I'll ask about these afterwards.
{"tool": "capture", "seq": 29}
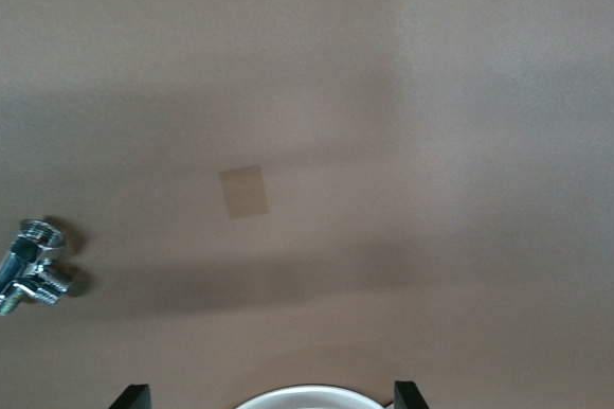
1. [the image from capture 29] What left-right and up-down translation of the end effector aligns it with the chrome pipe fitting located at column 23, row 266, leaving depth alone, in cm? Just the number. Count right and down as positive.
[-14.4, -3.9]
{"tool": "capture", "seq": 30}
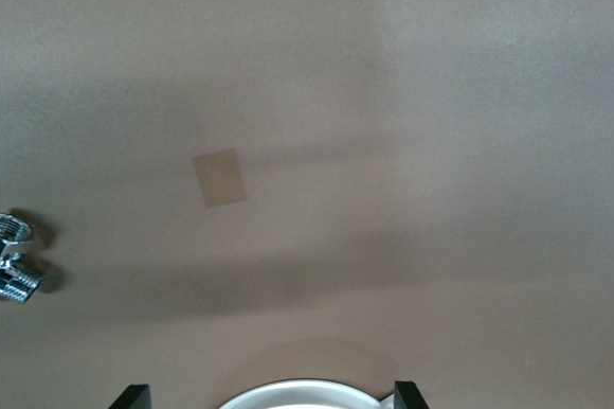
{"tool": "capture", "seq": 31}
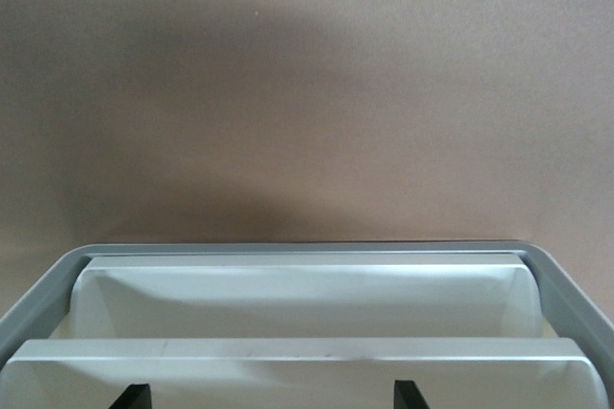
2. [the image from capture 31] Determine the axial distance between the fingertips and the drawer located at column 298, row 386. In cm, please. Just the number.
1.3
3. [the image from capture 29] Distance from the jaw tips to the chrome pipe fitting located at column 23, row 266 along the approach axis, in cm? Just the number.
6.6
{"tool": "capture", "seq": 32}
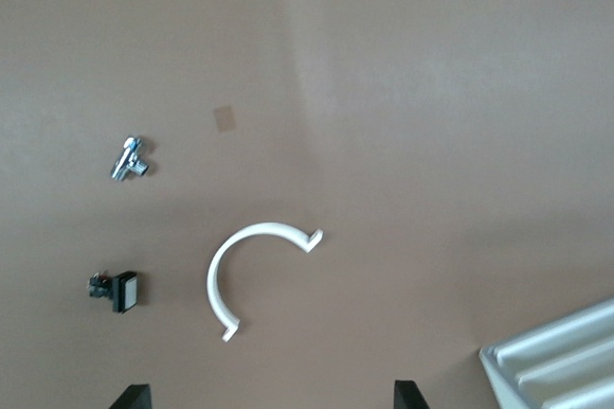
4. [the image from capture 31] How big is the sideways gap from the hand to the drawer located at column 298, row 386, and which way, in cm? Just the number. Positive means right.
0.9
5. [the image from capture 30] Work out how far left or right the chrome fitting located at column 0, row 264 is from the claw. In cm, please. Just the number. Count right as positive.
-15.1
